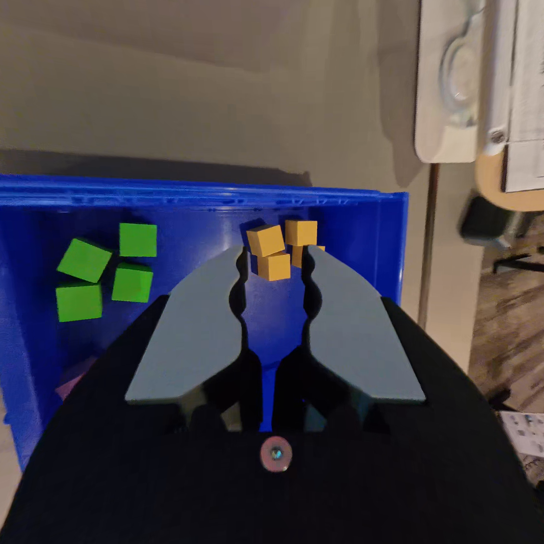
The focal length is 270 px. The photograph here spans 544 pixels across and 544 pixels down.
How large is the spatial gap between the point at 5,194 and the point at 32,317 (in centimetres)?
9.0

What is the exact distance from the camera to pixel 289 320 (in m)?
0.321

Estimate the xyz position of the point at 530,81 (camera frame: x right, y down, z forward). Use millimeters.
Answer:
(239, -176, 245)

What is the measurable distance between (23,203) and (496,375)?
10.397 feet

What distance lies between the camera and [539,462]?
3264mm

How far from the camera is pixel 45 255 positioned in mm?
204

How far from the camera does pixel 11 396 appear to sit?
17.2 centimetres

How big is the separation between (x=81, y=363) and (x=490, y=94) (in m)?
0.434

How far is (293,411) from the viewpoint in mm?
329

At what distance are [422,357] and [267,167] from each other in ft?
0.795

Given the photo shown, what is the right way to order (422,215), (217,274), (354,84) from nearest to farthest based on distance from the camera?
(217,274) < (354,84) < (422,215)

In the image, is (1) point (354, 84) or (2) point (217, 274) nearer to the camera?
(2) point (217, 274)

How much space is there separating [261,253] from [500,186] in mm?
263

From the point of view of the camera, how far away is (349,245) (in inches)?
11.29

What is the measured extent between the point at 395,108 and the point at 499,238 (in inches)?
10.14

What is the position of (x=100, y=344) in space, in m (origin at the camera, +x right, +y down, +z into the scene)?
(-0.144, 0.061, 0.233)

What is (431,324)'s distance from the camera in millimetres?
467

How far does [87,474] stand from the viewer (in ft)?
0.168

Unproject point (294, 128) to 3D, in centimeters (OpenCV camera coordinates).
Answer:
(2.3, -14.8, 27.8)

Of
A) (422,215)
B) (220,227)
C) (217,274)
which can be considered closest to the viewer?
(217,274)

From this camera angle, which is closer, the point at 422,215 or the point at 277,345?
the point at 277,345

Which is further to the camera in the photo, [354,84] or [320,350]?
[354,84]

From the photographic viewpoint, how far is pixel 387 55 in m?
0.314
